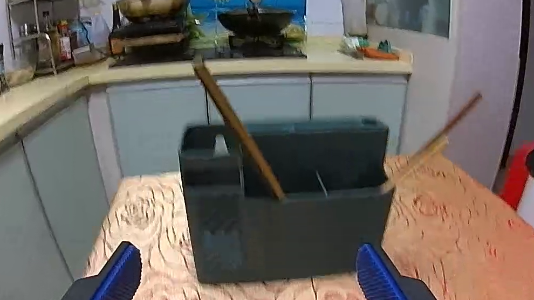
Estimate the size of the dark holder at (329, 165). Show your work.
Real span ≈ 20.3 cm
Edges: (185, 205), (392, 195)
Span in the image = √((392 − 185)² + (205 − 195)²) = 207 px
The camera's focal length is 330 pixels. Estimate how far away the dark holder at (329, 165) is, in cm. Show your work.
Depth = focal length × real span / span in the image = 330 × 20.3 / 207 = 32.4 cm
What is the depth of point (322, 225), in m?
0.321
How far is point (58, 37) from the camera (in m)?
1.239
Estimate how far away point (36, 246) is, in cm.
73.6
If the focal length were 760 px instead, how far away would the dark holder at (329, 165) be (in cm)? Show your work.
Depth = focal length × real span / span in the image = 760 × 20.3 / 207 = 74.5 cm
